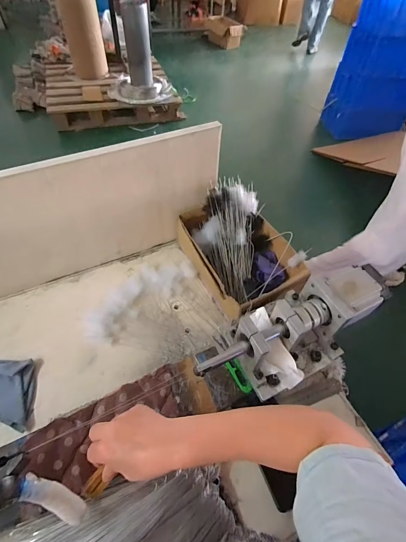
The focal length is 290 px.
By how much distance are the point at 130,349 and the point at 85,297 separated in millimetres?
152

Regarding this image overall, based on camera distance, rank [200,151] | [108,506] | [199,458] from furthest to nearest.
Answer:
1. [200,151]
2. [108,506]
3. [199,458]

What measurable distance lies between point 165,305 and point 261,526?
1.333 feet

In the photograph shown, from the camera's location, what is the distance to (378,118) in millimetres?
2177

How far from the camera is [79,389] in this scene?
1.731 feet

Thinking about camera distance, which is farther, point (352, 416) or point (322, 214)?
point (322, 214)

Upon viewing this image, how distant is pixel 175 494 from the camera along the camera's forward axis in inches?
16.18

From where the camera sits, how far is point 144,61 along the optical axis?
7.829 feet

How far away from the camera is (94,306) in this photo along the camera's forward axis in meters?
0.615

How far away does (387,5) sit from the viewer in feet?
6.454

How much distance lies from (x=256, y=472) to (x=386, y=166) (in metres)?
2.042

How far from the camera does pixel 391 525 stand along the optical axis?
0.214 m

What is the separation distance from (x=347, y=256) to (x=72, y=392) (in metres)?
1.137

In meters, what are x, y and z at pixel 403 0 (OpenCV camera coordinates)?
(1.308, -1.767, 1.896)

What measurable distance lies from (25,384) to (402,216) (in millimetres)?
1200

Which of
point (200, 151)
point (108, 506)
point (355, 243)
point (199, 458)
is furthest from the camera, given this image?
point (355, 243)

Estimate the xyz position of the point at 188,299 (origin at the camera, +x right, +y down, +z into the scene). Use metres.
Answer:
(-0.033, 0.065, 0.662)

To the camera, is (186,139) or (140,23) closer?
(186,139)

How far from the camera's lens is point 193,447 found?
0.321 m

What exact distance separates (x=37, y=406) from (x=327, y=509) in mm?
476

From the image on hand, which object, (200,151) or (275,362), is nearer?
(275,362)

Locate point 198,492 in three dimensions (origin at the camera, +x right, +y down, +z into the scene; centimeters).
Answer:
(-0.7, 31.9, 41.8)

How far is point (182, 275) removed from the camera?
0.685 metres
